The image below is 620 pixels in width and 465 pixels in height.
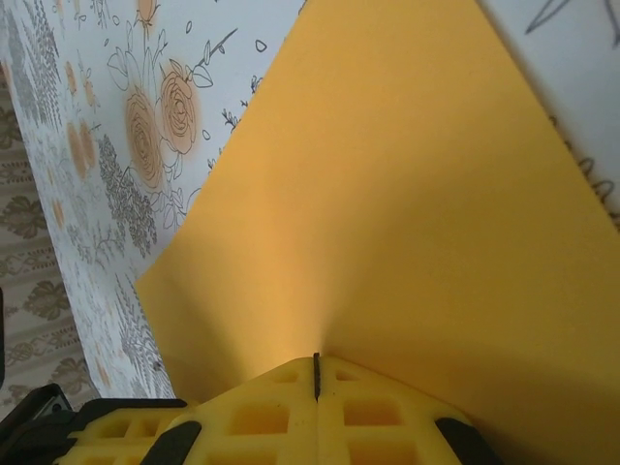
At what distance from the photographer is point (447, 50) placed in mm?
53

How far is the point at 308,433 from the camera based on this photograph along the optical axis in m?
0.059

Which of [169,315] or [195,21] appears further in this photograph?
[169,315]

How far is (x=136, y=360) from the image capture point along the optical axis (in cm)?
28.0

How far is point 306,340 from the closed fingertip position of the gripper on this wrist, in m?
0.009

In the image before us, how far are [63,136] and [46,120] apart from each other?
6.6 centimetres

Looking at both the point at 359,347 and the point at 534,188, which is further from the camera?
the point at 359,347

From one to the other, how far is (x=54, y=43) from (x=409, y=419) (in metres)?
0.294

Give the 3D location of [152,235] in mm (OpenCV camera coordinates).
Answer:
(-75, 2, 177)

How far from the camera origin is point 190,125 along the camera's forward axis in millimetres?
120

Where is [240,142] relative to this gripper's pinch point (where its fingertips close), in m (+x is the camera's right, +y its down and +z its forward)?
(-0.020, -0.059, 0.006)

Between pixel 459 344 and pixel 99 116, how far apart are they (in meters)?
0.209

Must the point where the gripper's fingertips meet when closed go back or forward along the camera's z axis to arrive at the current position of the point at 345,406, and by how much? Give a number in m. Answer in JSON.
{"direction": "back", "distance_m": 0.025}

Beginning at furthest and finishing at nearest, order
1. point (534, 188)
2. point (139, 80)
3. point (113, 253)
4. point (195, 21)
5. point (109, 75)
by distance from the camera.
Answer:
point (113, 253) > point (109, 75) > point (139, 80) > point (195, 21) > point (534, 188)

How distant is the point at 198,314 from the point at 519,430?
121mm

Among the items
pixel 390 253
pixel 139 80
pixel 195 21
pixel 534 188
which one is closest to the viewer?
pixel 534 188

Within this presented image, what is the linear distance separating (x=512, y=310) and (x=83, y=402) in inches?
31.35

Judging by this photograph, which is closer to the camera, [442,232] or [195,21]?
[442,232]

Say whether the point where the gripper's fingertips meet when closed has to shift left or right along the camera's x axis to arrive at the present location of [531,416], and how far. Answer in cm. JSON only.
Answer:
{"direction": "right", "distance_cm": 3.2}

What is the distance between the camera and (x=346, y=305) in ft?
0.269

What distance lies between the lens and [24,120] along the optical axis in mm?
461

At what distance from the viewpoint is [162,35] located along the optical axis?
12.0 centimetres

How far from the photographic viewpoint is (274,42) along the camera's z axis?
0.265ft

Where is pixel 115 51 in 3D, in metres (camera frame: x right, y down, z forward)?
(-0.083, -0.076, 0.157)

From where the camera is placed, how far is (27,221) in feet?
1.955

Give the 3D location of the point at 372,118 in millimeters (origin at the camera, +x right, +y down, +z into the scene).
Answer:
(10, -20, 66)

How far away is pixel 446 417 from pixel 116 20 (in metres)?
0.173
